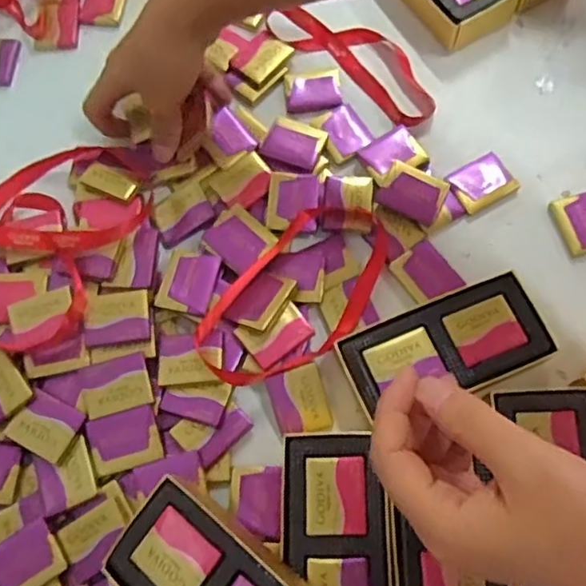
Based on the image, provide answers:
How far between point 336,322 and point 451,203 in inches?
4.35

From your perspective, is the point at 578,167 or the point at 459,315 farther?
the point at 578,167

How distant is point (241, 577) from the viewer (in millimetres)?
291

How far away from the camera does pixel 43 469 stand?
359 mm

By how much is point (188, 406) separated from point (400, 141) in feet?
0.724

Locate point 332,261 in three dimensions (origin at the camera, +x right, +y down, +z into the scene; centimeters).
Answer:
(2.5, -2.1, 39.5)

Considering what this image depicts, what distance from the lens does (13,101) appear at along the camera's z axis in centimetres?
45.9

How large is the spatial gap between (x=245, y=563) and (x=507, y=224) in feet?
0.854

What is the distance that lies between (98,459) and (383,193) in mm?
238

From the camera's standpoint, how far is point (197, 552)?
0.982ft

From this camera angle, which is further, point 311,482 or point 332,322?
point 332,322

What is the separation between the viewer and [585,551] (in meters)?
0.205

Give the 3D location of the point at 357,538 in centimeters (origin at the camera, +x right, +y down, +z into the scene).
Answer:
(3.4, 12.7, 32.0)

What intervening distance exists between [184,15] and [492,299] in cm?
23.1

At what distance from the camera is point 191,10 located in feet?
1.069

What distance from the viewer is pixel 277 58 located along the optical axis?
0.439 meters

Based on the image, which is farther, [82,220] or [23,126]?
[23,126]

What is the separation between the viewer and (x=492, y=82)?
43.2 centimetres

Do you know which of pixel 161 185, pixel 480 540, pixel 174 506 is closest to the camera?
pixel 480 540

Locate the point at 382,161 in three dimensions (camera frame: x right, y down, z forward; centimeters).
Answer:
(6.0, -8.8, 40.8)

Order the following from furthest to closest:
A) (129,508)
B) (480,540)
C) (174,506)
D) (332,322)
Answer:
(332,322)
(129,508)
(174,506)
(480,540)

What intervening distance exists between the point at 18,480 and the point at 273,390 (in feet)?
0.508

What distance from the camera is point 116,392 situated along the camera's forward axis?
36.1 centimetres
